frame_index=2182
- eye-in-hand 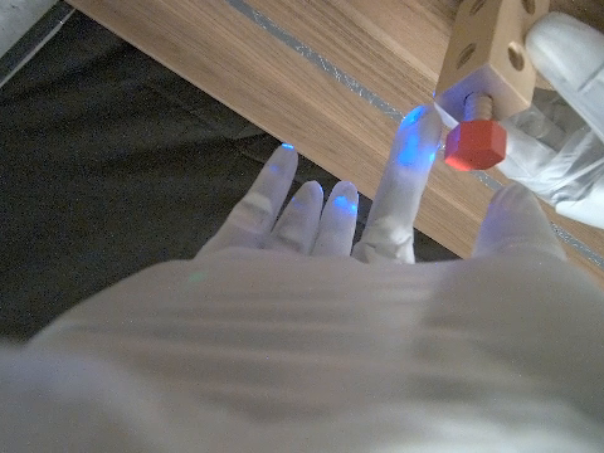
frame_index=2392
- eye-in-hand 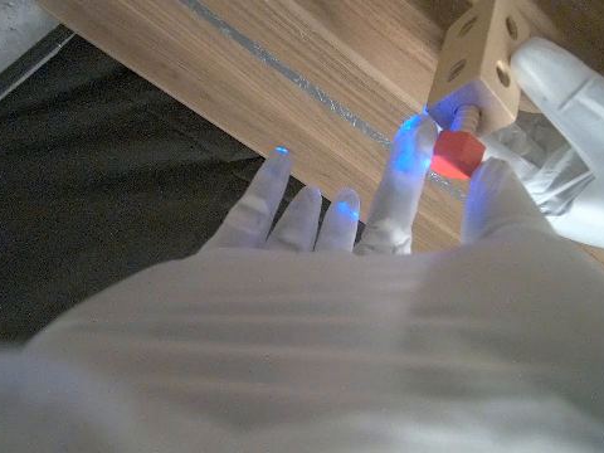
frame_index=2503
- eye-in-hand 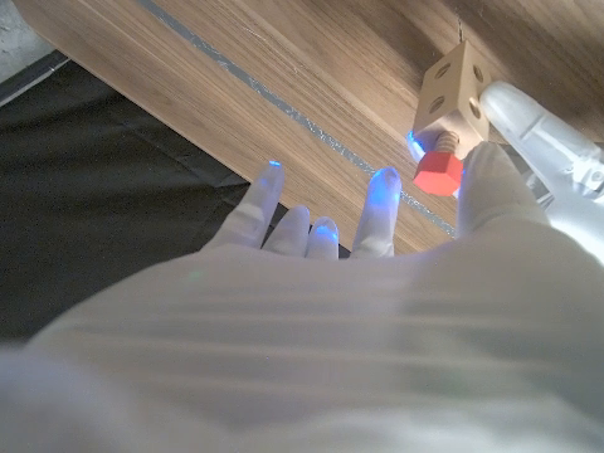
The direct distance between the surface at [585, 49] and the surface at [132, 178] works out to 651 millimeters.
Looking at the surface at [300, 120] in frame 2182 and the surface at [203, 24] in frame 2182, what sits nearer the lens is the surface at [203, 24] in frame 2182.
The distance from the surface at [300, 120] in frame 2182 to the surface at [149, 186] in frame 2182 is 301 millimeters.
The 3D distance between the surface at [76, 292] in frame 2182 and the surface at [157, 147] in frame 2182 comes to 268 millimeters.
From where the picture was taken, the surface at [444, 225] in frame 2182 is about 548 millimeters away.
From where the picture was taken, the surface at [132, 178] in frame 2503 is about 572 millimeters away.
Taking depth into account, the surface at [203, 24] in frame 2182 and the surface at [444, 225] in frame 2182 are 517 millimeters apart.
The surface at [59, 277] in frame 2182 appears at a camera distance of 517 millimeters.
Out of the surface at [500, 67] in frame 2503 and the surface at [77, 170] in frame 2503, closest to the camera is the surface at [500, 67] in frame 2503.
